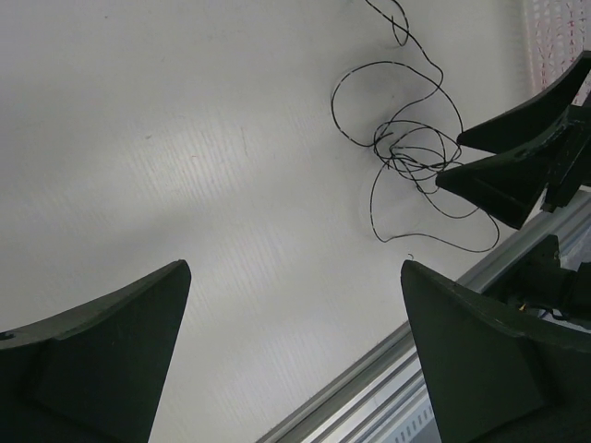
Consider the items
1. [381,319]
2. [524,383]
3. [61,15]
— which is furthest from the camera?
[381,319]

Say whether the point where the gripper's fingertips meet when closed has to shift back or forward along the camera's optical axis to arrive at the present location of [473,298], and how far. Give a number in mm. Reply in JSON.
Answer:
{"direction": "back", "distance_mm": 49}

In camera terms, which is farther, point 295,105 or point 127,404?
point 295,105

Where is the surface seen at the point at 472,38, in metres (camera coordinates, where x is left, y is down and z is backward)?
(-0.230, -0.231, -0.437)

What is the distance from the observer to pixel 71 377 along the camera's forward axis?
0.08 m

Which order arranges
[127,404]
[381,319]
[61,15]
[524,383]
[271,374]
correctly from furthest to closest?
[381,319]
[271,374]
[61,15]
[127,404]
[524,383]

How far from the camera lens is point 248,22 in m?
0.31

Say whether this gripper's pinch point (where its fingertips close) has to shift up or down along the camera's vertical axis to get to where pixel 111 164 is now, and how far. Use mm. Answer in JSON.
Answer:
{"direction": "up", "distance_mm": 64}

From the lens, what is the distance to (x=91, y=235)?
27.3cm

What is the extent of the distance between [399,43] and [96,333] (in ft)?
1.34

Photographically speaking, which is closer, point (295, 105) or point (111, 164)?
point (111, 164)

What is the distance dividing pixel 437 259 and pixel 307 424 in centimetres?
25.0

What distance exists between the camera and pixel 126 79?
27.0cm

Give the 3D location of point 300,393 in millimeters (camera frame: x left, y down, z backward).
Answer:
(-17, 175, -386)

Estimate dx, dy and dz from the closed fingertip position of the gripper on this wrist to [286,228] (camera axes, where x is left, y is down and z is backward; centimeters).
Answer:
(-0.3, -1.7, -20.0)

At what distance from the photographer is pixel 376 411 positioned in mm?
446

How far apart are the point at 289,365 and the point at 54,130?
28.9 cm

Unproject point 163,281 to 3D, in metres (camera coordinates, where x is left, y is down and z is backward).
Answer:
(0.041, 0.018, -0.126)

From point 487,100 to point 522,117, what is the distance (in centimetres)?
16.2

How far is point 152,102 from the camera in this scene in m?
0.28

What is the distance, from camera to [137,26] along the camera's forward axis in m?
0.27

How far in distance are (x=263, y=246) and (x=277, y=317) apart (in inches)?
2.86

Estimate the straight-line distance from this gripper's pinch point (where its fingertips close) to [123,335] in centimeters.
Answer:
6.7

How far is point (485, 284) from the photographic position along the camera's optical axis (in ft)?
1.69

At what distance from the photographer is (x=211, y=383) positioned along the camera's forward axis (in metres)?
0.34

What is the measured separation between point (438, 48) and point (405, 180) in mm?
157
